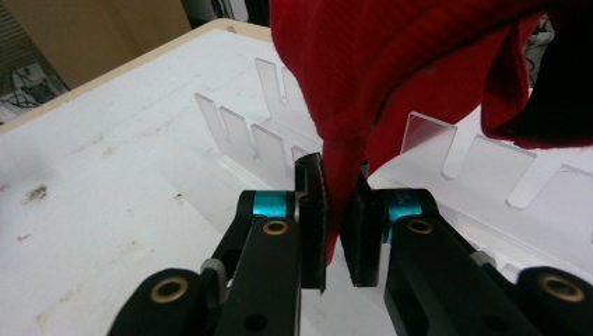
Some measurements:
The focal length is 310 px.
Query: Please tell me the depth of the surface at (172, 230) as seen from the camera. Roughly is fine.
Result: 9in
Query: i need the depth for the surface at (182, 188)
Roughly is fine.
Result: 11in
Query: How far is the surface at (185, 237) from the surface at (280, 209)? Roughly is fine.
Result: 7in
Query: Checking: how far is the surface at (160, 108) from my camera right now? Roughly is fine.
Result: 15in
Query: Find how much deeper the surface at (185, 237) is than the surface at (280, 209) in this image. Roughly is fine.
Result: 6in
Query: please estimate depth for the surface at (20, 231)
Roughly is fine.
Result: 11in
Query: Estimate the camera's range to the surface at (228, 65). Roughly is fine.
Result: 17in
